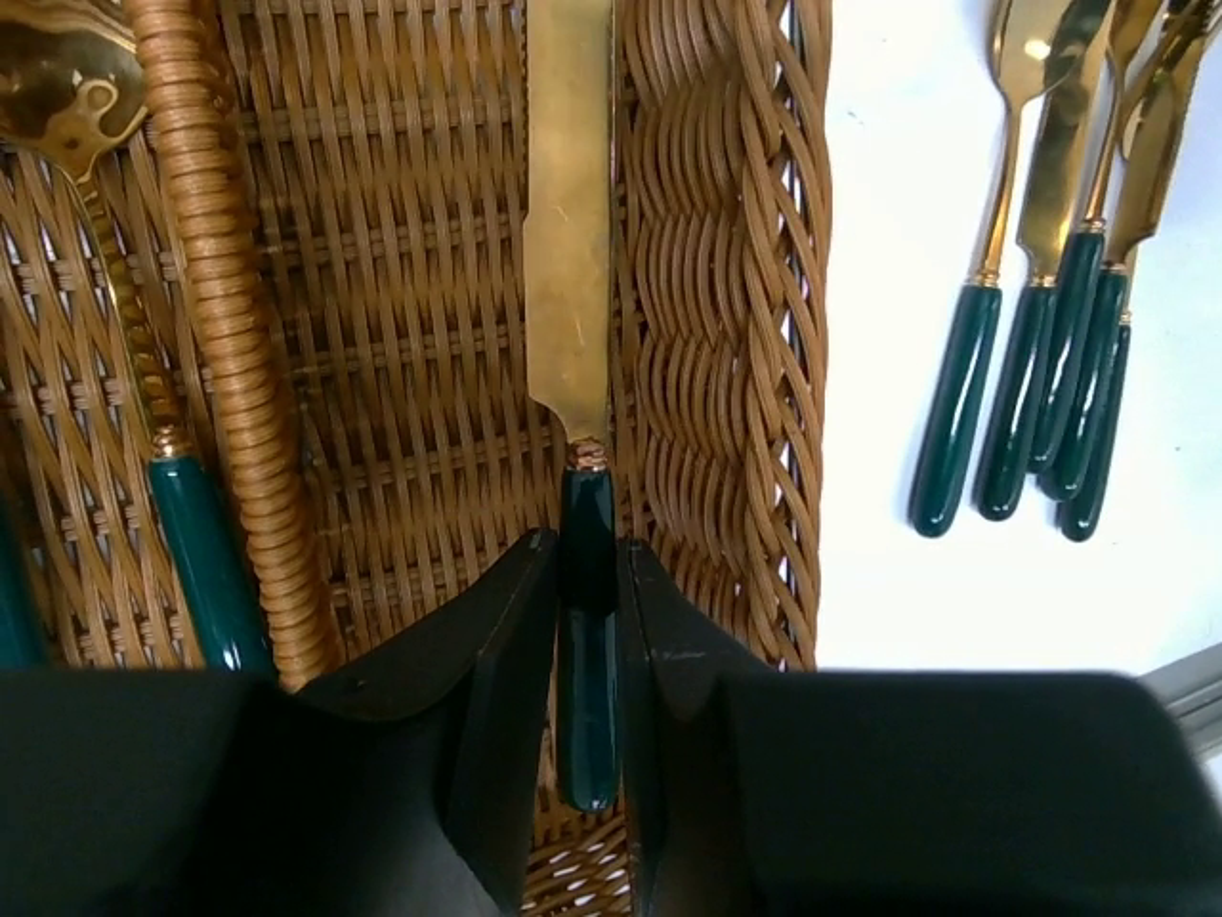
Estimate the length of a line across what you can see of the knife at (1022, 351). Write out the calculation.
Real size ≈ 14.7 cm
Edges: (991, 519), (1075, 66)
Size in pixels = √((1075 − 991)² + (519 − 66)²) = 461 px
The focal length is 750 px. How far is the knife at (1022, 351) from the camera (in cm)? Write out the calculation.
Depth = focal length × real size ÷ size in pixels = 750 × 14.7 ÷ 461 = 23.9 cm
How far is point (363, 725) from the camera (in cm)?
4.2
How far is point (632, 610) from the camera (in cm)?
10.1
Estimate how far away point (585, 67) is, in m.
0.137
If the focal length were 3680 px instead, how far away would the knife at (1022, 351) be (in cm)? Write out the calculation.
Depth = focal length × real size ÷ size in pixels = 3680 × 14.7 ÷ 461 = 117.3 cm
